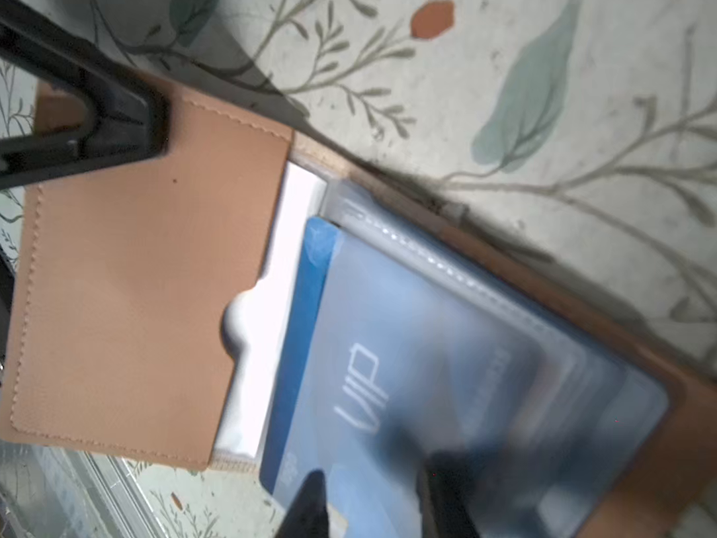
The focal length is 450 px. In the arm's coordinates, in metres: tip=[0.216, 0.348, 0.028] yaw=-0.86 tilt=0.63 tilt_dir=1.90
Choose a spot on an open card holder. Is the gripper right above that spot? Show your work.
Open card holder: at (137, 296)
Spot straight below the gripper: (392, 476)
Gap right in the image ≈ -0.072 m
Gap up in the image ≈ 0.030 m
Image right, in the arm's axes = (cos(yaw), sin(yaw)) = (cos(-0.86), sin(-0.86)) = (0.652, -0.758)
Image up, in the arm's axes = (-sin(yaw), cos(yaw)) = (0.758, 0.652)
Move = gap right × image right + gap up × image up = -0.072 × (0.652, -0.758) + 0.030 × (0.758, 0.652) = (-0.024, 0.074) m
Target = tip + move = (0.216, 0.348) + (-0.024, 0.074) = (0.192, 0.422) m
Distance to move = √((-0.024)² + 0.074²) = 0.078 m
Lined up (within 0.02 m)? 0.078 ≥ 0.02, so no
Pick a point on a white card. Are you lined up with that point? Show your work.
White card: at (274, 296)
Spot straight below the gripper: (392, 476)
Gap right in the image ≈ -0.044 m
Gap up in the image ≈ 0.029 m
Image right, in the arm's axes = (cos(yaw), sin(yaw)) = (cos(-0.86), sin(-0.86)) = (0.652, -0.758)
Image up, in the arm's axes = (-sin(yaw), cos(yaw)) = (0.758, 0.652)
Move = gap right × image right + gap up × image up = -0.044 × (0.652, -0.758) + 0.029 × (0.758, 0.652) = (-0.007, 0.052) m
Target = tip + move = (0.216, 0.348) + (-0.007, 0.052) = (0.209, 0.400) m
Distance to move = √((-0.007)² + 0.052²) = 0.052 m
Lined up (within 0.02 m)? 0.052 ≥ 0.02, so no
